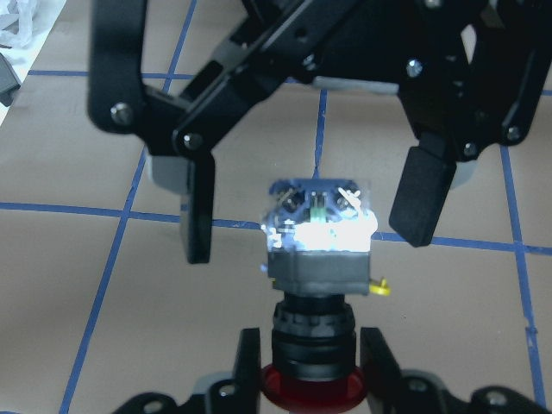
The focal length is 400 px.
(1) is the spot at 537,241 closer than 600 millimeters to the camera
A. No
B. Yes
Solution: B
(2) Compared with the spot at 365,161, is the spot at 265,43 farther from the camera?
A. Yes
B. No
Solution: B
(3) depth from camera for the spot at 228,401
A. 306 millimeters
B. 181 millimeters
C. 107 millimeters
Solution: C
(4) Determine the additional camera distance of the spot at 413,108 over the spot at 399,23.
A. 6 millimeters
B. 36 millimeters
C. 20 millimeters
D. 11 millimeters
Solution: B
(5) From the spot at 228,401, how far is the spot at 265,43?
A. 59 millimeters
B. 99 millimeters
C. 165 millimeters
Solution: B
